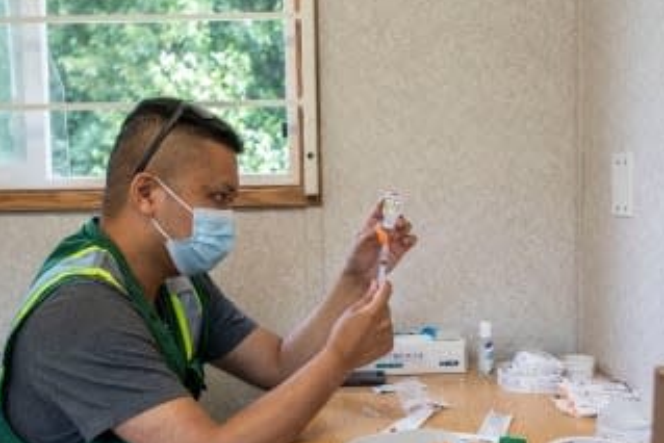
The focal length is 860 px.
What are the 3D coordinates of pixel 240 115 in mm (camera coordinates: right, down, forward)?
(-224, -260, 2180)

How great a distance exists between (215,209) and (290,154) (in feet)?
2.03

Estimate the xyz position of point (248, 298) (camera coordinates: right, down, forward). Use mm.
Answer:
(-205, 192, 2149)

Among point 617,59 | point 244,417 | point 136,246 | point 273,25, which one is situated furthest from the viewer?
point 273,25

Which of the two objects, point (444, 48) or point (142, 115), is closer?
point (142, 115)

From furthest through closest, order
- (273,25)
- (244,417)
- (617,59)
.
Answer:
(273,25) > (617,59) > (244,417)

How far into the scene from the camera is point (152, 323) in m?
1.45

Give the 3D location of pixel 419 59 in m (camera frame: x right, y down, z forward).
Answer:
(0.22, -0.40, 2.15)

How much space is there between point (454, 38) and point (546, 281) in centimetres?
65

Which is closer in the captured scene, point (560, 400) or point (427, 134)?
point (560, 400)

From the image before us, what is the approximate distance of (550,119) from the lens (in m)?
2.14

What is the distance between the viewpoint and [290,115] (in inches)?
85.0

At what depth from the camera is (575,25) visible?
2.13 m

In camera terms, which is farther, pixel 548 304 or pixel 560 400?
pixel 548 304

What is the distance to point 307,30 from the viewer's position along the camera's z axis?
2.13 metres

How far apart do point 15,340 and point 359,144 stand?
106 cm

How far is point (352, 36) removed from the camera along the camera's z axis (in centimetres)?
215

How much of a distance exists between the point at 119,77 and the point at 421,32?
29.4 inches

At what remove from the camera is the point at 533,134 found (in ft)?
7.02

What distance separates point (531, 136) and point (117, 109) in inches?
40.0

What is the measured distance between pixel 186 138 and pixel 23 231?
0.78m

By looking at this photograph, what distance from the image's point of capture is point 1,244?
2.16 m

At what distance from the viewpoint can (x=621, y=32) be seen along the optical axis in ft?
5.97
